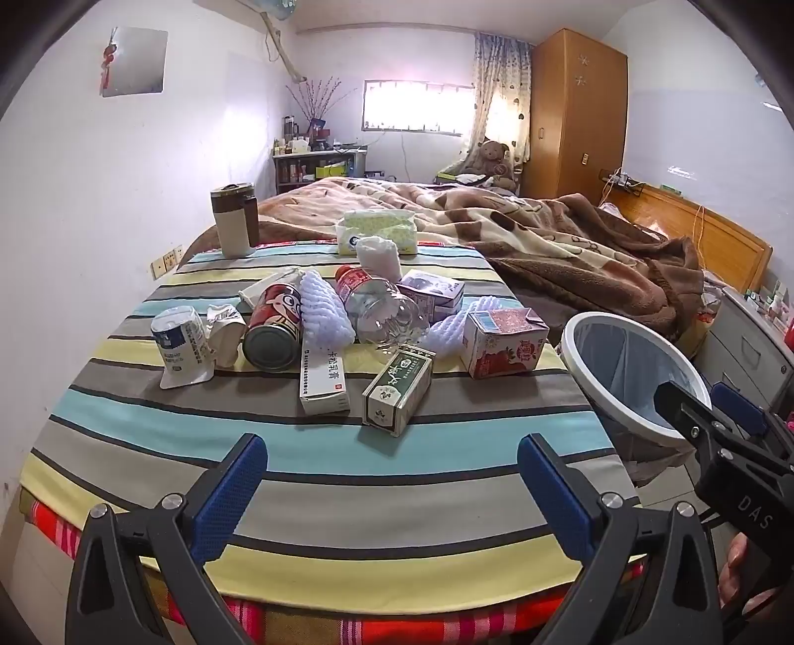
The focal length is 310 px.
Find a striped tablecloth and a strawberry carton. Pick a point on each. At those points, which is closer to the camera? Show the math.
Striped tablecloth: pixel (148, 412), depth ≈ 20.6 cm
Strawberry carton: pixel (504, 347), depth ≈ 25.5 cm
Depths: 20.6 < 25.5
Answer: striped tablecloth
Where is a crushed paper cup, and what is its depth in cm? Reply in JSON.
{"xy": [179, 342], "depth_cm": 22.2}
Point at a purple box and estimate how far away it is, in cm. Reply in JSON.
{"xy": [431, 293], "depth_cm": 31.6}
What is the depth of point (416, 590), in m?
0.13
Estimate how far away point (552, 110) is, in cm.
149.4
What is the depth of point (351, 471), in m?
0.19
